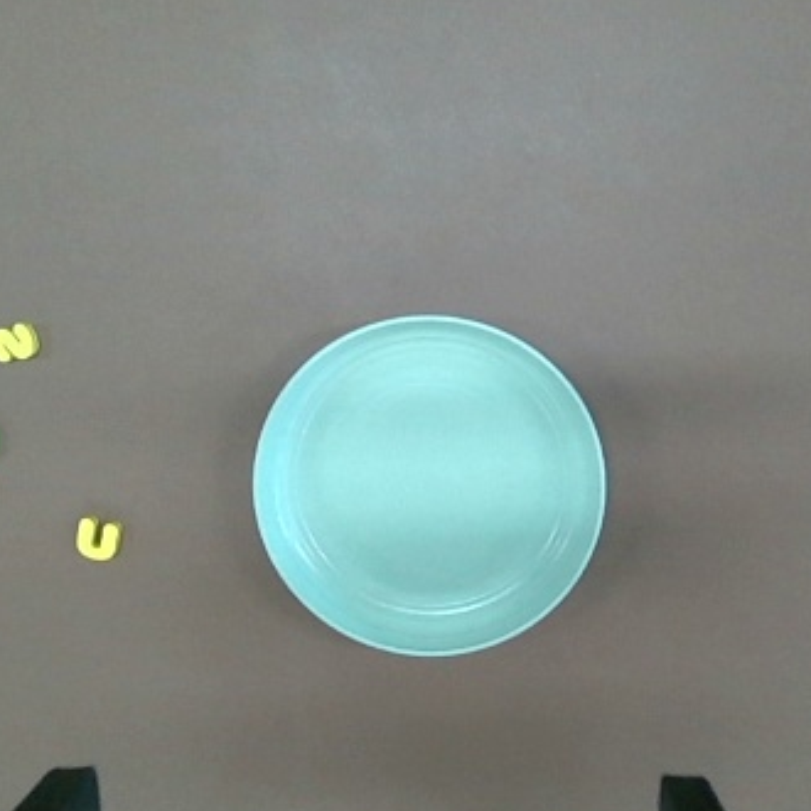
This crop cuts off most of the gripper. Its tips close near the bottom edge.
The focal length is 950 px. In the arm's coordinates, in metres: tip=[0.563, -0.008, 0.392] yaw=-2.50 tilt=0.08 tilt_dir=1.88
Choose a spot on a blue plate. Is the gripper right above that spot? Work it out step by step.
Blue plate: at (431, 455)
Spot straight below the gripper: (443, 427)
Gap right in the image ≈ -0.008 m
Gap up in the image ≈ -0.017 m
Image right, in the arm's axes = (cos(yaw), sin(yaw)) = (cos(-2.50), sin(-2.50)) = (-0.801, -0.598)
Image up, in the arm's axes = (-sin(yaw), cos(yaw)) = (0.598, -0.801)
Move = gap right × image right + gap up × image up = -0.008 × (-0.801, -0.598) + (-0.017) × (0.598, -0.801) = (-0.004, 0.018) m
Target = tip + move = (0.563, -0.008) + (-0.004, 0.018) = (0.559, 0.010) m
Length of the move = √((-0.004)² + 0.018²) = 0.018 m
Lined up (within 0.02 m)? 0.018 < 0.02, so yes
